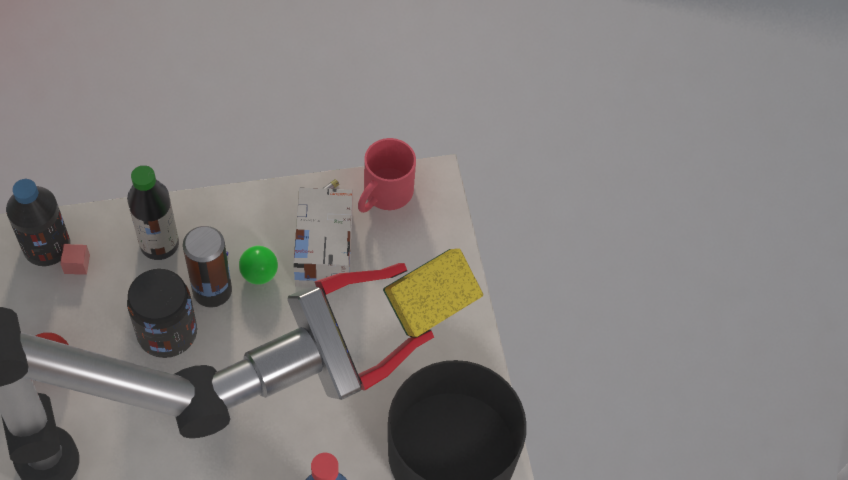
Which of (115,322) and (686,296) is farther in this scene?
(686,296)

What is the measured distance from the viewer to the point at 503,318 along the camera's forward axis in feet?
9.159

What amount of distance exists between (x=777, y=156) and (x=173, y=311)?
1.762 m

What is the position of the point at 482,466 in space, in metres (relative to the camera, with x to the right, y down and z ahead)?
(0.074, 0.288, 1.716)

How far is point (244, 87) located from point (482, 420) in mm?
1506

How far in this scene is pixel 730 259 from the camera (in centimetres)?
288.9

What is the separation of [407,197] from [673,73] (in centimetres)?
141.3

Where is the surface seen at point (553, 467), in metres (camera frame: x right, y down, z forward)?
(0.253, 0.444, 2.634)

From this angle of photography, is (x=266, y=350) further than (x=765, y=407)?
No

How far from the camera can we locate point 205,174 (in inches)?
115.40

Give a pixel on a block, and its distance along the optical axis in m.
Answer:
(75, 259), 1.806 m

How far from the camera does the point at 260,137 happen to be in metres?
2.986

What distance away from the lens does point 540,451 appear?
2.649 m

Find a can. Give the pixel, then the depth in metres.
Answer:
(207, 266), 1.711 metres

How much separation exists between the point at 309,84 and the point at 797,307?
1179mm

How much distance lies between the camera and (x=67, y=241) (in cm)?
183.2

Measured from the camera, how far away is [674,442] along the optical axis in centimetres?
267.3

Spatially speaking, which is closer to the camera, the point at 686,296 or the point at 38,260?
the point at 38,260

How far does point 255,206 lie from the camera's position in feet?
6.221
